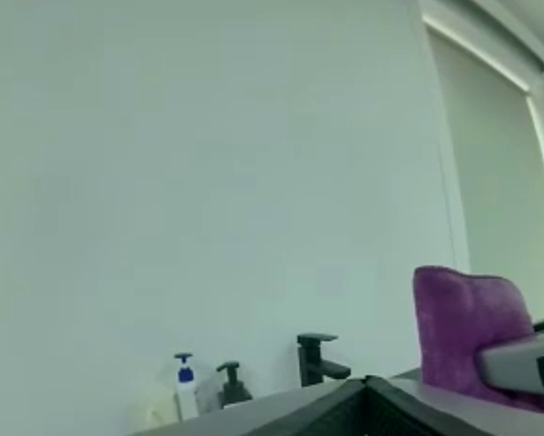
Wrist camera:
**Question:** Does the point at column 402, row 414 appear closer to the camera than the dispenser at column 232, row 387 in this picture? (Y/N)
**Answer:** Y

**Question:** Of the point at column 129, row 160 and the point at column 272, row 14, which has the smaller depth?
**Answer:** the point at column 129, row 160

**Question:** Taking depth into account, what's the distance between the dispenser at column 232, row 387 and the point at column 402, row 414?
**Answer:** about 25.7 inches

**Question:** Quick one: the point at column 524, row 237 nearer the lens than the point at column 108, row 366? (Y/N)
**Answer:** N

